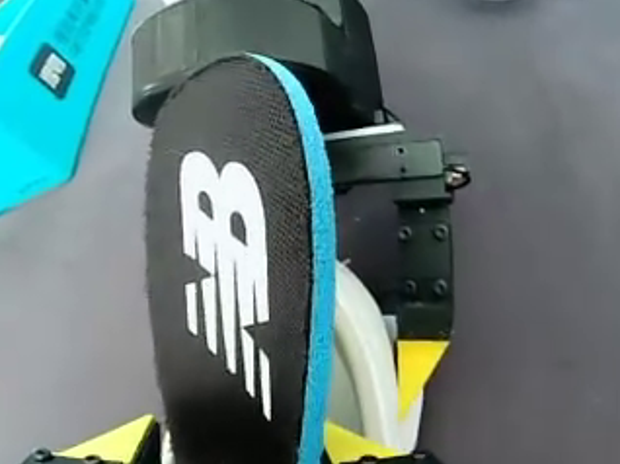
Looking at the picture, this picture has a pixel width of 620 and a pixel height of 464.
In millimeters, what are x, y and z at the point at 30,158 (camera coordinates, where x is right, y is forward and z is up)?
(-259, 321, 75)

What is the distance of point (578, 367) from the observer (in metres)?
0.17

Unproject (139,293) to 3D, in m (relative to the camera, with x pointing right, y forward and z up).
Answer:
(-0.118, 0.267, -0.042)

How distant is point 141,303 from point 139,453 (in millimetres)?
192

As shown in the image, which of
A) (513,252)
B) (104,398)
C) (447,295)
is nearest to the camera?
(447,295)

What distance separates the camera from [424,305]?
14.6 centimetres

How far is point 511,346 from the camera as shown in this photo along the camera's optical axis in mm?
182

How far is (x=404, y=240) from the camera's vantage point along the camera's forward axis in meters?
0.15

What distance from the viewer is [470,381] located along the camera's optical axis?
18.1 centimetres

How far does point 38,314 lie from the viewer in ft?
0.96

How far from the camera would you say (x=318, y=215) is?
7.3cm

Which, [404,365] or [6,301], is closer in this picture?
[404,365]

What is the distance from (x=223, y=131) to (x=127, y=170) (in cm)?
28.2

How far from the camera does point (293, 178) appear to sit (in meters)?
0.07

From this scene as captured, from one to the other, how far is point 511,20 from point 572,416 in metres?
0.28

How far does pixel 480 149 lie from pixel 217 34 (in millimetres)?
188

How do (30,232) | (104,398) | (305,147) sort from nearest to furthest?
(305,147)
(104,398)
(30,232)

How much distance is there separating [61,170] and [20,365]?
7.57 inches

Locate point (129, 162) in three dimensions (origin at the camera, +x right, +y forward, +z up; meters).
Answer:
(-0.157, 0.336, 0.064)

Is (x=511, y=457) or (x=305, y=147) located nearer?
(x=305, y=147)

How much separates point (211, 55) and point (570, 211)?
203mm

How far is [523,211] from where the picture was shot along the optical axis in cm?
21.0

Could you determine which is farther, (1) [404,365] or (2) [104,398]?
(2) [104,398]
